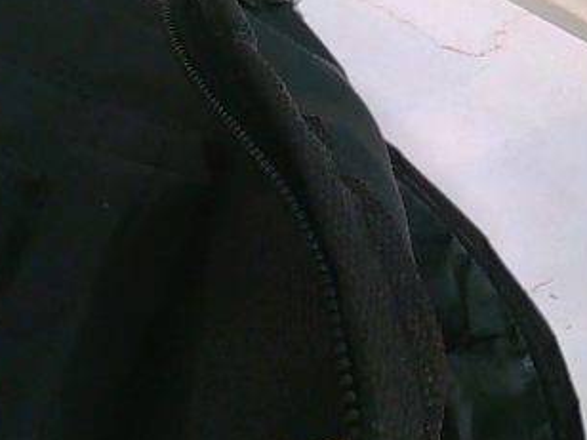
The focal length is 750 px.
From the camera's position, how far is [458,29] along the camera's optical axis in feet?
1.716

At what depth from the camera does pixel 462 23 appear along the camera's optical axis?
1.730 feet

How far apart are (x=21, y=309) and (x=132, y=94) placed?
0.111 metres

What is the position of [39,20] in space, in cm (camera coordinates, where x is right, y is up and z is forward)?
(-11.3, 9.0, 34.6)

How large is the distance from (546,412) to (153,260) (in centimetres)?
19.1

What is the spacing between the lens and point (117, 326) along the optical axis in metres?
0.328

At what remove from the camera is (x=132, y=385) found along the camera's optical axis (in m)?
0.323

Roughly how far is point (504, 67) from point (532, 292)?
0.550 feet

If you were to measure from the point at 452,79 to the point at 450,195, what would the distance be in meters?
0.086

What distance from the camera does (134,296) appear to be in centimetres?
33.6

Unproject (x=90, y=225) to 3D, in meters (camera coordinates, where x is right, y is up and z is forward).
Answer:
(-0.087, -0.002, 0.333)

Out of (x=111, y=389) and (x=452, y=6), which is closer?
(x=111, y=389)

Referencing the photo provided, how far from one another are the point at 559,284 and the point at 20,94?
364mm

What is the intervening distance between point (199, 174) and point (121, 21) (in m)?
0.082

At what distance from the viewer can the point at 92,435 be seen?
30.7cm

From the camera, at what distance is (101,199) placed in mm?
339

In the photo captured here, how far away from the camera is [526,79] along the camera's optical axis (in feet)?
1.796

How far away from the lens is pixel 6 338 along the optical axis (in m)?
0.301

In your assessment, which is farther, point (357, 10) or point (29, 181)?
point (357, 10)

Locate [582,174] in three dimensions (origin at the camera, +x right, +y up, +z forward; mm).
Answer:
(220, 35, 552)
